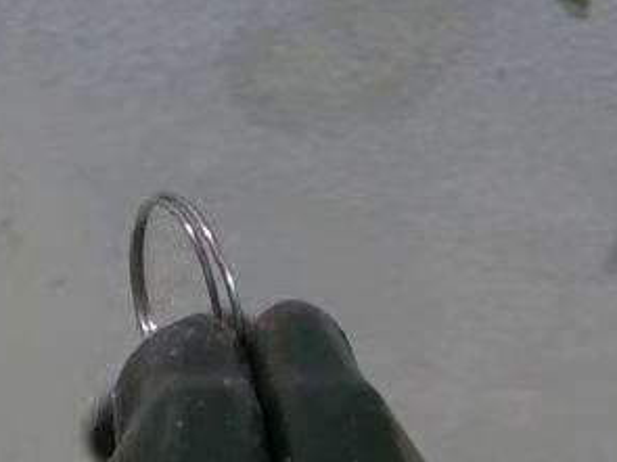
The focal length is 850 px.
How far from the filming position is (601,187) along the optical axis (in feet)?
0.85

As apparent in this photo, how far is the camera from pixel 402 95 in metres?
0.27

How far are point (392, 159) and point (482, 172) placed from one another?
0.089 feet

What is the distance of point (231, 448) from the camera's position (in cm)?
6.7

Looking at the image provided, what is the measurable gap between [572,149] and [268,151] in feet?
0.30

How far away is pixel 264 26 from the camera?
0.27m

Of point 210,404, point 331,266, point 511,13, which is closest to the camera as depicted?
point 210,404

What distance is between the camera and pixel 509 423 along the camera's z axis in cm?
29.3

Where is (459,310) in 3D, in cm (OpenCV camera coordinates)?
(4.8, 2.6, 28.5)

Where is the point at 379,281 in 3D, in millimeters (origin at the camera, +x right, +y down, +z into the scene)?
(23, 17, 289)

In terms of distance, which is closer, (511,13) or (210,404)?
(210,404)

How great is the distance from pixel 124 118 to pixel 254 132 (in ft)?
0.16

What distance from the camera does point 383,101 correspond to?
270 mm

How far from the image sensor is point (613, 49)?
0.811ft

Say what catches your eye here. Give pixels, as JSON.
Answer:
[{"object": "thin metal key ring", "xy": [180, 264]}]

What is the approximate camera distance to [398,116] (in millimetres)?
270

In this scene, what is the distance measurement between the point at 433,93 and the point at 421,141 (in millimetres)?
15

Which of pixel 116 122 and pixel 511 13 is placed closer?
pixel 511 13
